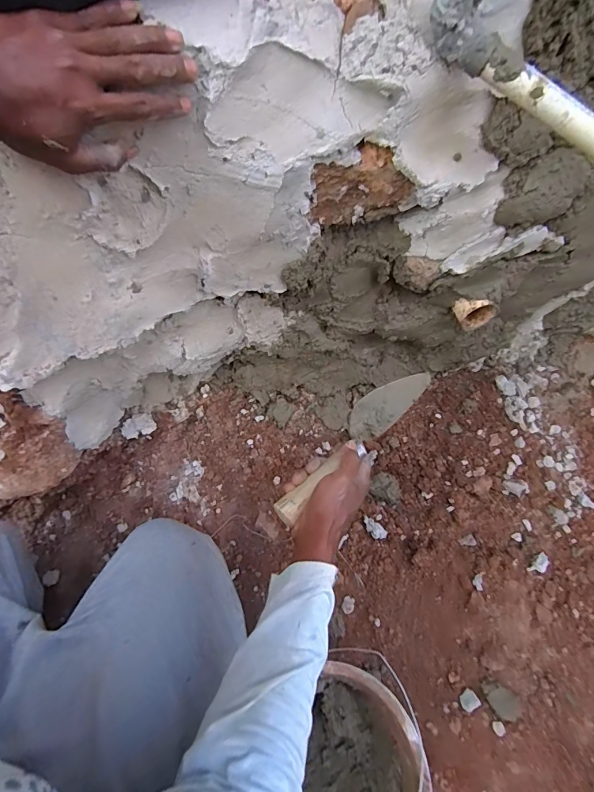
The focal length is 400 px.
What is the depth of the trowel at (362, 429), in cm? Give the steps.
Edges: (420, 373), (277, 516)
Actual size ≈ 26.3 cm
Size in pixels = √((420 − 277)² + (516 − 373)²) = 202 px
Distance = focal length × actual size ÷ size in pixels = 400 × 26.3 ÷ 202 = 52.1 cm
